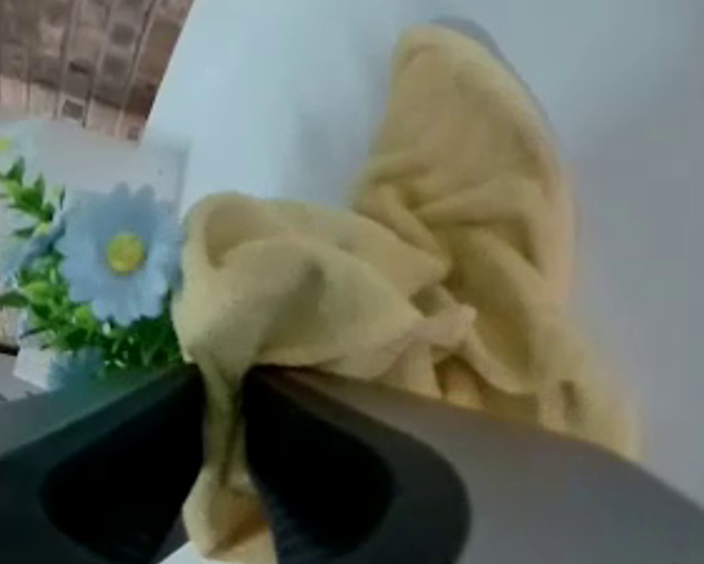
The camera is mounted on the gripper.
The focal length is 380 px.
**Question:** Estimate the distance from the camera to the spot at pixel 346,8. Roughly is fine.
**Answer:** About 24 centimeters

**Question:** Estimate the distance from the camera to the spot at pixel 61,131. Roughly is fine.
**Answer:** About 44 centimeters

**Question:** Estimate the distance from the camera to the spot at pixel 291,23. Roughly is fine.
**Answer:** About 30 centimeters

**Question:** Estimate the distance from the camera to the spot at pixel 474,354. Roughly is fine.
**Answer:** About 13 centimeters

**Question:** Estimate the distance from the camera to the spot at pixel 407,111. Roughly is fine.
**Answer:** About 15 centimeters

**Question:** Estimate the distance from the camera to the spot at pixel 201,91. Roughly is fine.
**Answer:** About 46 centimeters

**Question:** how far is it the spot at pixel 437,429 to the spot at pixel 61,131
Roughly is fine.
**Answer:** About 64 centimeters

